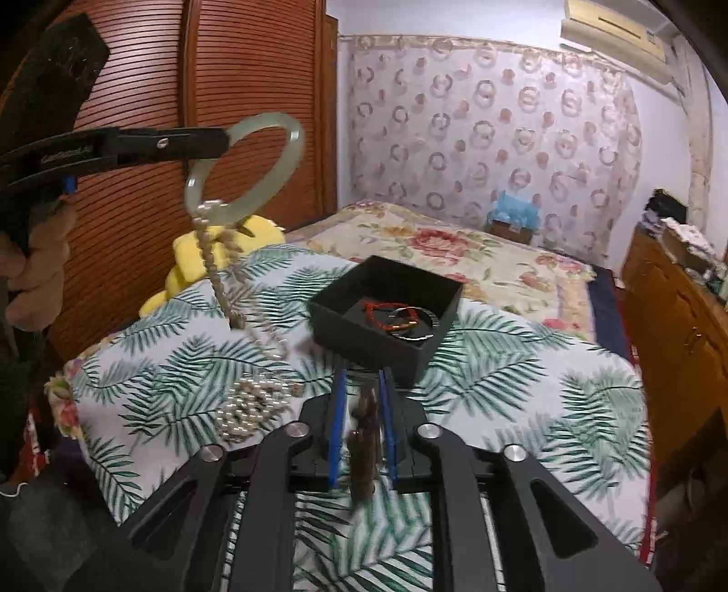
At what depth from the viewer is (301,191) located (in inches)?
49.81

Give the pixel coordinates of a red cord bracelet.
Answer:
(387, 314)

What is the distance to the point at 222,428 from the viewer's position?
0.209 metres

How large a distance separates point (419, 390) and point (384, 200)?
222.0cm

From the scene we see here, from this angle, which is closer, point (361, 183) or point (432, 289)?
point (432, 289)

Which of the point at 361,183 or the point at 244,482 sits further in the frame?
the point at 361,183

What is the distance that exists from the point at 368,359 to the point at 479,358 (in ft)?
0.413

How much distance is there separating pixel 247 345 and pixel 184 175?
2.689 ft

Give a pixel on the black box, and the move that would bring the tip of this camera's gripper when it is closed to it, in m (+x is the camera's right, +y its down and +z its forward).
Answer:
(364, 344), offset (0.001, -0.002, 0.130)

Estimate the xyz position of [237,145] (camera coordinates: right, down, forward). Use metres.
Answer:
(-0.472, -0.611, 0.855)

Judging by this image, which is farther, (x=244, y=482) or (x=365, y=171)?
(x=365, y=171)

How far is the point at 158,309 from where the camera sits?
36.1 cm

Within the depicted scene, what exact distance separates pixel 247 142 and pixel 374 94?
4.768 feet

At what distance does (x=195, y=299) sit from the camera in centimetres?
38.4

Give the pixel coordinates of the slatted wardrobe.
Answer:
[137, 82]

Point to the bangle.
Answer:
(246, 169)

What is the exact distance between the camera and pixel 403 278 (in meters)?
0.345

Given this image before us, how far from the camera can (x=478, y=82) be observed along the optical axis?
1.359m

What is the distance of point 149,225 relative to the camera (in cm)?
69.7

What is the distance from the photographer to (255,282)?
0.418 m

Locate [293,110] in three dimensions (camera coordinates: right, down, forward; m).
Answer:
(-0.313, -0.887, 1.010)

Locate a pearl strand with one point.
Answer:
[214, 269]
